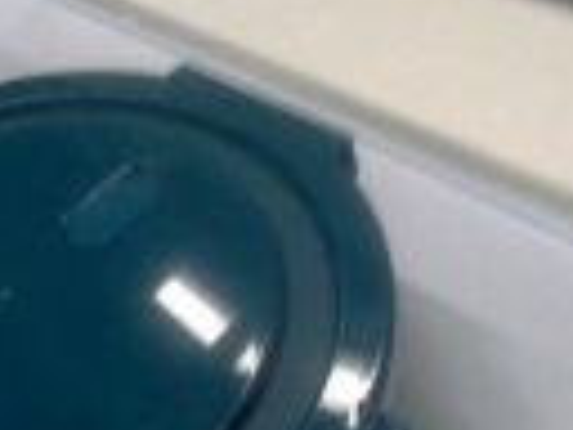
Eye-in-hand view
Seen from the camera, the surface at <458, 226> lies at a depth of 28.2 cm.
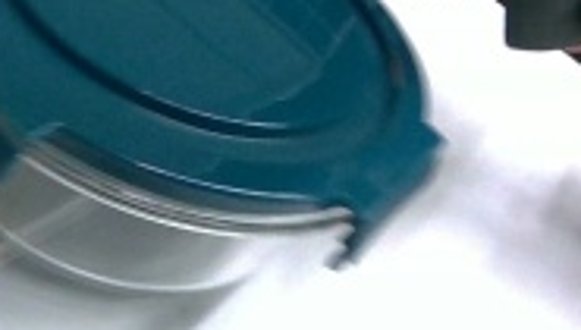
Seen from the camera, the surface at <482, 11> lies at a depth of 49.9 cm.
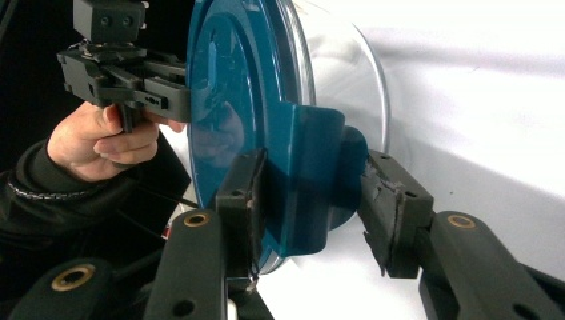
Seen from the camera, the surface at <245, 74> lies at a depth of 11.3 cm.
